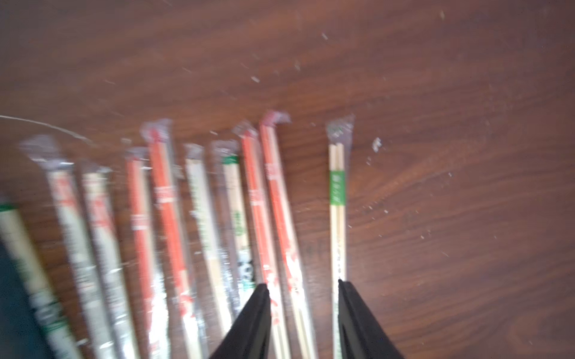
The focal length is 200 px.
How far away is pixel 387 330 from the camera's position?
0.18 metres

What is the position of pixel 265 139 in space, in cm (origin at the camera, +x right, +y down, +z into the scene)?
(-2.3, -3.3, 16.6)

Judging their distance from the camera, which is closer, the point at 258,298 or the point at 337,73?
the point at 258,298

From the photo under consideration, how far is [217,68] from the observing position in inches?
6.51

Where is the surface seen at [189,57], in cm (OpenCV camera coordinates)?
(-8.5, -9.5, 16.4)

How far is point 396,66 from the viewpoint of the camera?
17.2 centimetres

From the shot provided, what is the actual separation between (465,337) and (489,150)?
0.16m

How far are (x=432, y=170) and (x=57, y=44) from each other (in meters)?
0.32

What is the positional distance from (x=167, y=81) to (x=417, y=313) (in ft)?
0.93

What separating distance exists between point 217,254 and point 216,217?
28 mm

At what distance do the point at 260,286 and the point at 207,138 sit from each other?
0.13 m

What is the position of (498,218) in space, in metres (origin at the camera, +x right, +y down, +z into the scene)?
(0.182, 0.030, 0.179)

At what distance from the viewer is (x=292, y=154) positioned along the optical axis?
169 mm

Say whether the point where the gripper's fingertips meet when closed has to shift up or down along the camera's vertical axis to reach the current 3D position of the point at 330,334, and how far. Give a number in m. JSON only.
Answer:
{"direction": "down", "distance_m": 0.073}

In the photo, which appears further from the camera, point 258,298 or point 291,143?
point 291,143

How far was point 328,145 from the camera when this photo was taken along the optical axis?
0.558 ft

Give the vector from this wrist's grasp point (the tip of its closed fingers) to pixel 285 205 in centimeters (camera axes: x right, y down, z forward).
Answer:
(-1.1, -3.3, 7.3)

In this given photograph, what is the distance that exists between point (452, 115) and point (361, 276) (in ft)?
0.50

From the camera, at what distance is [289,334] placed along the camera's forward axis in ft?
0.56

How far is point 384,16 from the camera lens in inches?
6.72

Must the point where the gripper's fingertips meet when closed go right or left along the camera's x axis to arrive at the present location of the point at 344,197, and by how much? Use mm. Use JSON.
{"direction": "right", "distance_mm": 38}

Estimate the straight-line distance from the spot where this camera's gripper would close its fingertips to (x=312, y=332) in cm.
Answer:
10.6

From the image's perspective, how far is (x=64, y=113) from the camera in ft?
0.53

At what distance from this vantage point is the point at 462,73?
0.571 feet
